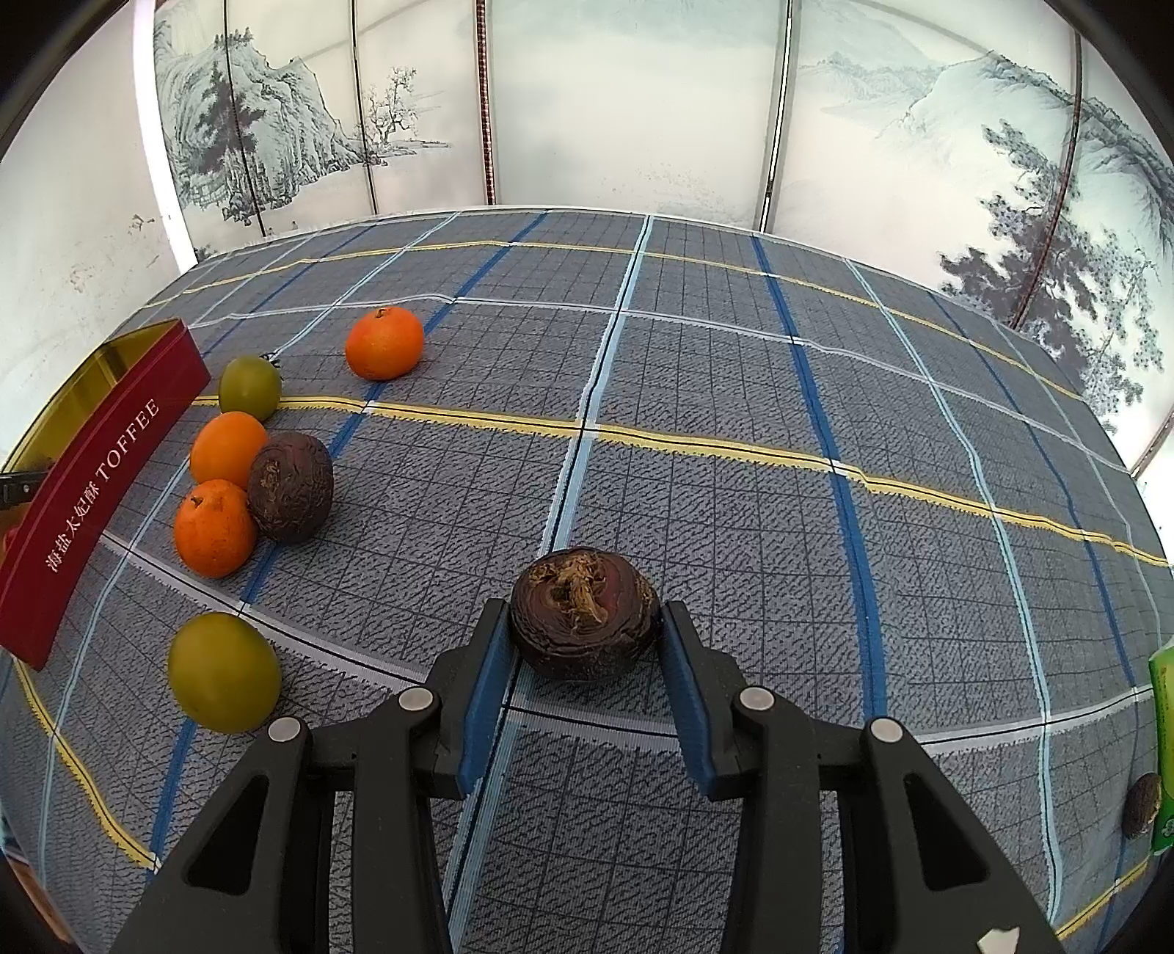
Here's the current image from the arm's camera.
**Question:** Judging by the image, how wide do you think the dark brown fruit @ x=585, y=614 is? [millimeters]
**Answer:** 37 millimeters

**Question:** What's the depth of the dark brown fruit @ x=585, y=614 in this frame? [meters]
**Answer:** 0.104 meters

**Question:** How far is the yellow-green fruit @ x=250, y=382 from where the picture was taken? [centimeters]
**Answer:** 16.9 centimeters

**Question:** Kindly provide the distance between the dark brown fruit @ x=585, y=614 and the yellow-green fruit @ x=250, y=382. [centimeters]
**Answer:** 19.1 centimeters

